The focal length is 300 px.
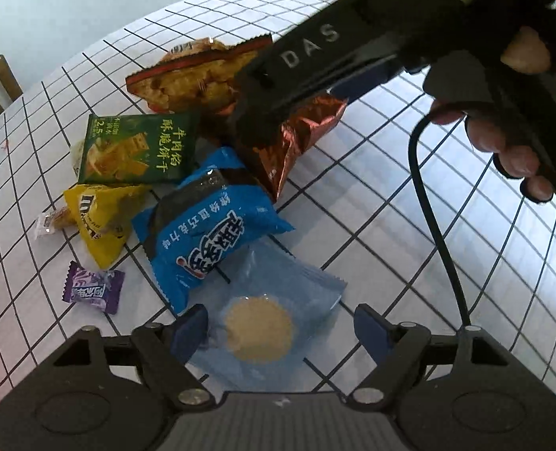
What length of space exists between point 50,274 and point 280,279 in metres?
0.17

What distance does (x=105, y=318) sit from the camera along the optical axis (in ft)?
0.52

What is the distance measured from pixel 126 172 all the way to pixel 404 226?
0.610ft

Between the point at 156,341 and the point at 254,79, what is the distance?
3.72 inches

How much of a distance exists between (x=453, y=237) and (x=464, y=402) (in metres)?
0.16

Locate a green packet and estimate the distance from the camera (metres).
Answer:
(138, 148), 0.172 metres

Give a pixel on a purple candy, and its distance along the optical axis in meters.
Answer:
[92, 287], 0.159 meters

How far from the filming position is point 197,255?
0.482 feet

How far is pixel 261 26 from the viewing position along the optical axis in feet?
1.05

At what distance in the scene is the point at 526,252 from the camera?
0.582 ft

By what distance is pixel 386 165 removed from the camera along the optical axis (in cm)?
21.2

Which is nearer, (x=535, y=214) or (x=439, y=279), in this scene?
(x=439, y=279)

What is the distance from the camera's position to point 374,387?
57mm

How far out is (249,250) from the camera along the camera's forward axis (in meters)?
0.17

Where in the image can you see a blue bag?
(213, 235)

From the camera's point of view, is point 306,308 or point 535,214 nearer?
point 306,308

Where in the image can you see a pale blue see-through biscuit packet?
[260,323]

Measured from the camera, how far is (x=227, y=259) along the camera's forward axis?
170 mm

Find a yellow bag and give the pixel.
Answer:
[101,220]

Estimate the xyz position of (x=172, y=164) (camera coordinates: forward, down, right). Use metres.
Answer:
(0.176, -0.039, -0.066)

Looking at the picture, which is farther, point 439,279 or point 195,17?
point 195,17

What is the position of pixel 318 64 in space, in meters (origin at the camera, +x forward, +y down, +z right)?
(0.087, -0.053, 0.013)
